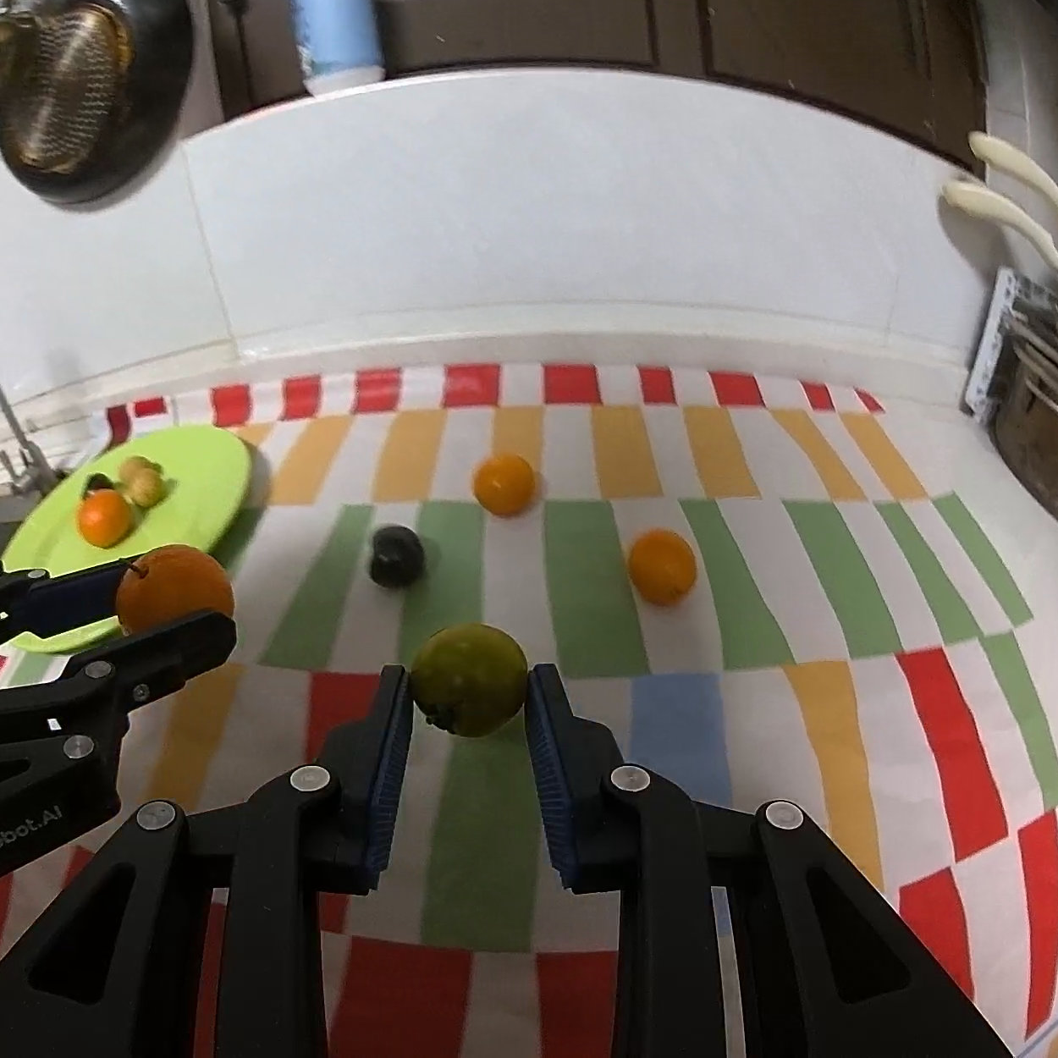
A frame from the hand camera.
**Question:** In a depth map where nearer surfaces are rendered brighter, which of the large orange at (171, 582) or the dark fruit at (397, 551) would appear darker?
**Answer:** the dark fruit

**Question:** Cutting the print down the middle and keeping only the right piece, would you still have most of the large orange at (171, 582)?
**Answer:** no

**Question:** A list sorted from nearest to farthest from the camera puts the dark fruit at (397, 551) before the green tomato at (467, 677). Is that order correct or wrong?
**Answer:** wrong

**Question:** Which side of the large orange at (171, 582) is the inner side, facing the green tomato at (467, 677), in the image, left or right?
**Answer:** right

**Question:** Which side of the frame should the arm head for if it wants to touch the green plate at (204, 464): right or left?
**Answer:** left

